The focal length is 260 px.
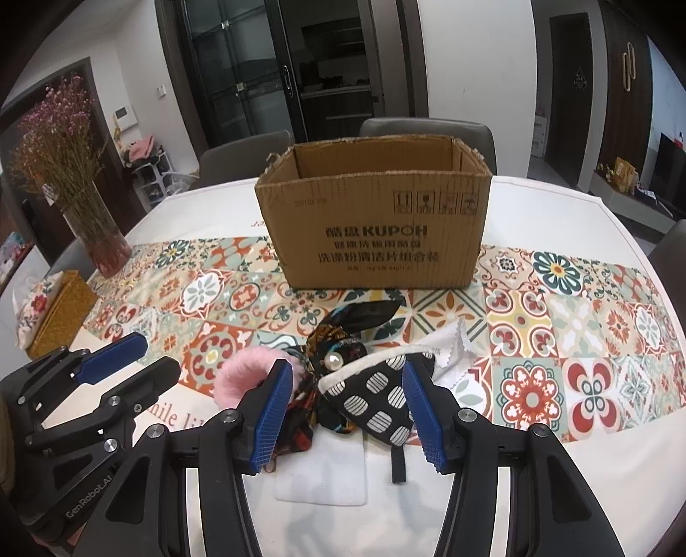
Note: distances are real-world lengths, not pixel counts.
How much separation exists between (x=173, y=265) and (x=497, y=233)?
605 mm

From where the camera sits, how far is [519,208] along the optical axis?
424 millimetres

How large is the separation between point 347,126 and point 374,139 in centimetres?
321.5

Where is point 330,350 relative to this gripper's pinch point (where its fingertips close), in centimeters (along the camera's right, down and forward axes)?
(-1.6, 1.4, 11.0)

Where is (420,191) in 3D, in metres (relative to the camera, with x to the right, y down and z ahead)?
(0.066, -0.093, 0.219)

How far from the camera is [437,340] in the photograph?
243 mm

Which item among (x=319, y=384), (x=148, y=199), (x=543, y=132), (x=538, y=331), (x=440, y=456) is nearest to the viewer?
(x=440, y=456)

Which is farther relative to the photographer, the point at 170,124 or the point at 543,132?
the point at 543,132

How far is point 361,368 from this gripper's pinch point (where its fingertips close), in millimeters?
66

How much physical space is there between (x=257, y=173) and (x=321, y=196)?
60.5cm

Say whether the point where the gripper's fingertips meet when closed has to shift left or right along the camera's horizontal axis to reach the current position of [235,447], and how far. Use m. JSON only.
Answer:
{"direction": "left", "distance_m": 0.035}

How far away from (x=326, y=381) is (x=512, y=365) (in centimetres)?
19.3

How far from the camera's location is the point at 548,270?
30.8 centimetres

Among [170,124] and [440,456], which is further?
[170,124]

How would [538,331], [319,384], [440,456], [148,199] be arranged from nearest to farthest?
[440,456], [319,384], [538,331], [148,199]

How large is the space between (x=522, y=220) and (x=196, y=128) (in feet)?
6.527

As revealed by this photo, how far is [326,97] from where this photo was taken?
8.673ft

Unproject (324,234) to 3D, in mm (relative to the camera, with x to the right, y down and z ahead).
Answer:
(-24, -63, 270)

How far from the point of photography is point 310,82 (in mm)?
2681

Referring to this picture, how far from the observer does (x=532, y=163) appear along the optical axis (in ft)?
7.654

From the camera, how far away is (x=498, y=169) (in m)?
1.177

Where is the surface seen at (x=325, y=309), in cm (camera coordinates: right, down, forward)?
(-2.6, 1.8, 31.9)

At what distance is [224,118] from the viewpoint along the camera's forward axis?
1.381 meters

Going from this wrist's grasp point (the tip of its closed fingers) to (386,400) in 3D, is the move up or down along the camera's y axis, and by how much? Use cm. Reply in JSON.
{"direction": "down", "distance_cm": 4.7}

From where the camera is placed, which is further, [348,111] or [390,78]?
[348,111]

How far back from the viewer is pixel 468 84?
0.884 meters

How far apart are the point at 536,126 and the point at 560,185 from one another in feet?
3.184
